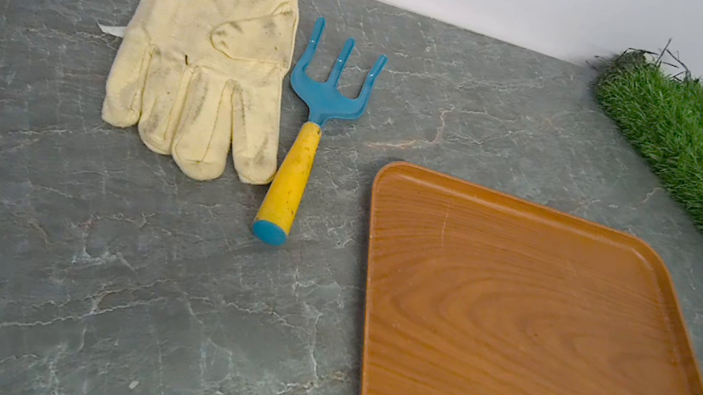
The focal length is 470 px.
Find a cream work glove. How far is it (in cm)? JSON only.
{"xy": [209, 36], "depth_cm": 40.0}
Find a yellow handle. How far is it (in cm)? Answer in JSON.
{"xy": [275, 218], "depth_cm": 31.9}
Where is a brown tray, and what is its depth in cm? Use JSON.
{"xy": [523, 308], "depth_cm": 37.8}
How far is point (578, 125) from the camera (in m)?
0.541
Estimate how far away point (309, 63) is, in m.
0.434
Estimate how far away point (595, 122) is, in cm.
55.7
